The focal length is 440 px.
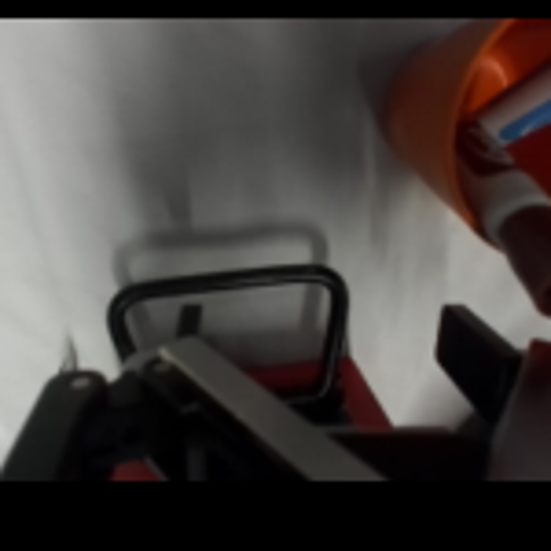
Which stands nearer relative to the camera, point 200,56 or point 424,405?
point 200,56

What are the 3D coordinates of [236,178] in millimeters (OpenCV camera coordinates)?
(-18, -45, 204)

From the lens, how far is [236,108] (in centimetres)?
19.2

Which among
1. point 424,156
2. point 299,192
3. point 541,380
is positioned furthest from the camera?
point 299,192

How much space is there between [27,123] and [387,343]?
0.682 feet

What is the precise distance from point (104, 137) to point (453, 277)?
184 mm

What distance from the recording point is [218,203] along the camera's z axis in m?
0.207

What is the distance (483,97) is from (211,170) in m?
0.121

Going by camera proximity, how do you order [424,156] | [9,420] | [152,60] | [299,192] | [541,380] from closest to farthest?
[541,380] < [424,156] < [152,60] < [299,192] < [9,420]

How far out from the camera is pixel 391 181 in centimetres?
21.4

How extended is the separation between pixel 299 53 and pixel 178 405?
0.157 m

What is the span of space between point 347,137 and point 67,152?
127 mm

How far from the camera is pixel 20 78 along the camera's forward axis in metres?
0.177

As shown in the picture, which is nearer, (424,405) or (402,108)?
(402,108)

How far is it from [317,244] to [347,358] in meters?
0.067

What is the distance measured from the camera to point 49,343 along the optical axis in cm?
22.4

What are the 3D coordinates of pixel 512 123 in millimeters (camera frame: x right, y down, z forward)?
(81, -53, 159)

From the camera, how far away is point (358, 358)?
24.9 cm

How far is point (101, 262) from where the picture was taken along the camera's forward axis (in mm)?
211

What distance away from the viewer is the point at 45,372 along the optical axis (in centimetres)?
23.0

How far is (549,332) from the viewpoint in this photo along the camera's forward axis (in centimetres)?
25.6

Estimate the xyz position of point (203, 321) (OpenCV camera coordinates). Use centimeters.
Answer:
(-3.7, 2.4, 22.9)

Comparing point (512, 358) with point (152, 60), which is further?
point (152, 60)
